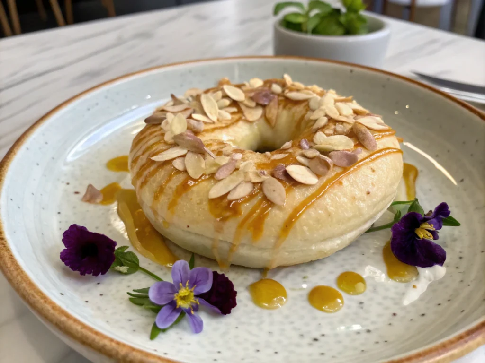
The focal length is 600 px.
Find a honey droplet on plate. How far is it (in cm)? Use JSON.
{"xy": [398, 266], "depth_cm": 23.1}
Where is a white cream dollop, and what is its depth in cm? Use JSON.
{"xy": [423, 282], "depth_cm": 22.5}
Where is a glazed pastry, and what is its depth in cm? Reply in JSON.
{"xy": [257, 183], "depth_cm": 22.4}
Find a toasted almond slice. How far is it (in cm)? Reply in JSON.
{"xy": [169, 154], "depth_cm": 23.7}
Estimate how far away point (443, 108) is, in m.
0.289
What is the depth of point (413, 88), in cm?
30.3
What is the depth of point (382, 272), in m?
0.230
